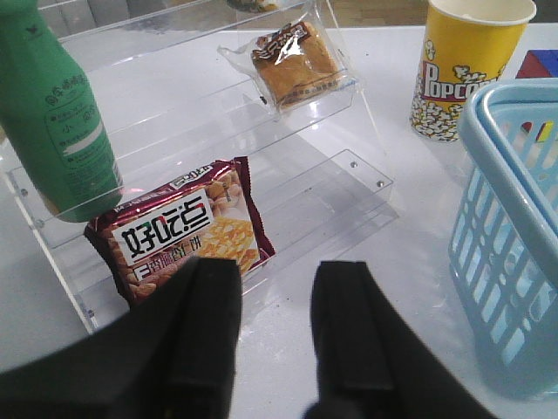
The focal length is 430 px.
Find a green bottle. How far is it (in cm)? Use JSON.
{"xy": [51, 121], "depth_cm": 29.4}
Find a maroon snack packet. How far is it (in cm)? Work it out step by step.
Location: (202, 214)
Opposite edges: (101, 255), (256, 209)
Apparent size = √((256 − 101)² + (255 − 209)²) = 162 px
True size ≈ 14.2 cm
Depth = focal length × true size / apparent size = 430 × 14.2 / 162 = 37.7 cm
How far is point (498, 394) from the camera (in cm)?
36.4
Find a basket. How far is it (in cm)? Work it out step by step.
Location: (504, 239)
Opposite edges: (503, 82), (503, 392)
Apparent size = 392 − 82 = 310 px
True size ≈ 26.0 cm
Depth = focal length × true size / apparent size = 430 × 26.0 / 310 = 36.1 cm
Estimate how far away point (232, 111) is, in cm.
65.5
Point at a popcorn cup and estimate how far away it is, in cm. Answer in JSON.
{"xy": [472, 37], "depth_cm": 48.3}
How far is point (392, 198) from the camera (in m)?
0.527
